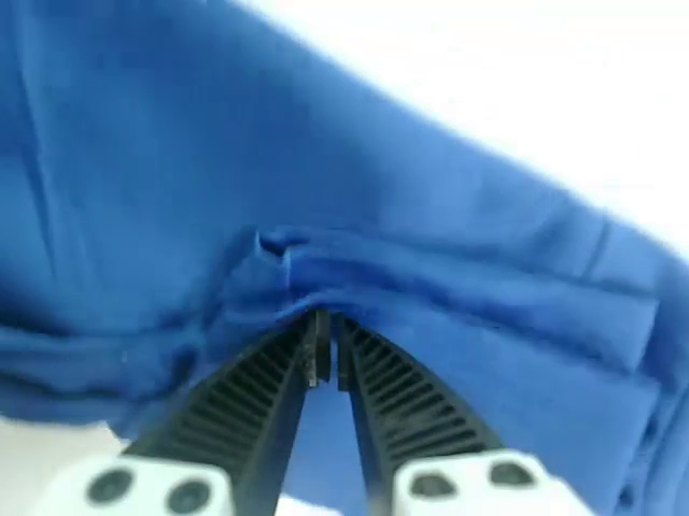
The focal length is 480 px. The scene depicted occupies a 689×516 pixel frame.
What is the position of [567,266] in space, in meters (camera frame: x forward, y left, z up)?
(0.137, -0.060, -0.002)

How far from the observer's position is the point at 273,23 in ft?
0.394

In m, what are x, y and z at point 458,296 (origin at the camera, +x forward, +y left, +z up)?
(0.138, -0.029, -0.011)

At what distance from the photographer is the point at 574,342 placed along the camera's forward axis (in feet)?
0.467

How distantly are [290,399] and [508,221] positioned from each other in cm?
7.5

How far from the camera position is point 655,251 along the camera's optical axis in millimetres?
136

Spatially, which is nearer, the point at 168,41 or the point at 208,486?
the point at 208,486

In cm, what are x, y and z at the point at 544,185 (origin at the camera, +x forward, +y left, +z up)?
(13.1, -5.1, 2.0)

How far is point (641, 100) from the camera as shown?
0.127 m

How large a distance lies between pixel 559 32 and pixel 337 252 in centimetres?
7.9

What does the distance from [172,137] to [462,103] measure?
0.246ft

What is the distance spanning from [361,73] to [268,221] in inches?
1.79

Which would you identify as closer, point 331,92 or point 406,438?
point 406,438

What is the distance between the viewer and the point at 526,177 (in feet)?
0.429

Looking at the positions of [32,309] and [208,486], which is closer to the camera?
[208,486]

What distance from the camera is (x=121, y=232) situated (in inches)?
5.13

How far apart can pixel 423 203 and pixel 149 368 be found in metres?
0.089

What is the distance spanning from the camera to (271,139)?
0.126m

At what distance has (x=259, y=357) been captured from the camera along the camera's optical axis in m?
0.109

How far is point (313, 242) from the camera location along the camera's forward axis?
0.132 m

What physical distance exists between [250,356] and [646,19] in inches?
5.02
